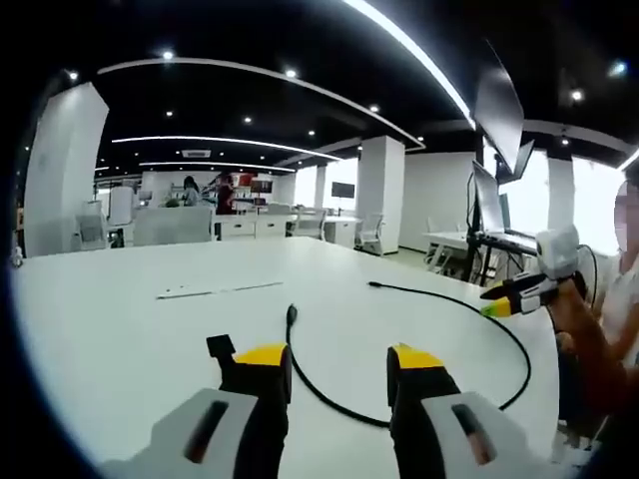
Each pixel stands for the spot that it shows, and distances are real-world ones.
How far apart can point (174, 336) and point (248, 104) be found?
4.05m

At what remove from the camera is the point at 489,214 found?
0.57 m

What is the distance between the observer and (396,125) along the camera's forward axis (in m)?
3.54

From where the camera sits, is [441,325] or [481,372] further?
[441,325]

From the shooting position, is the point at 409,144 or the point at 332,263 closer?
the point at 332,263

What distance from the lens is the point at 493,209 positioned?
606 millimetres

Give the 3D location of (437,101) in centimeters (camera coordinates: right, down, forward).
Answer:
(162.6, -226.3, 242.6)

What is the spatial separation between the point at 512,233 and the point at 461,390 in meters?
1.36

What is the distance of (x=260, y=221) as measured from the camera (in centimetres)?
238.0

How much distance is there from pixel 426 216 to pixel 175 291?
5.27 metres

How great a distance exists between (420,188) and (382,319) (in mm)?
5291

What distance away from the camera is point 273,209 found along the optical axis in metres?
4.26

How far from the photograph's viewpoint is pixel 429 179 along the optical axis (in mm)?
4689

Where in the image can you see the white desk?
(120, 329)

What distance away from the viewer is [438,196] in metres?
4.54

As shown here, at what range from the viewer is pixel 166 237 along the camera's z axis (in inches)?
32.44

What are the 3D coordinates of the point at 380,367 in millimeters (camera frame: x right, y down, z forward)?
(58, 150, 224)

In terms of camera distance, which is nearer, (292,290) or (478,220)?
(292,290)
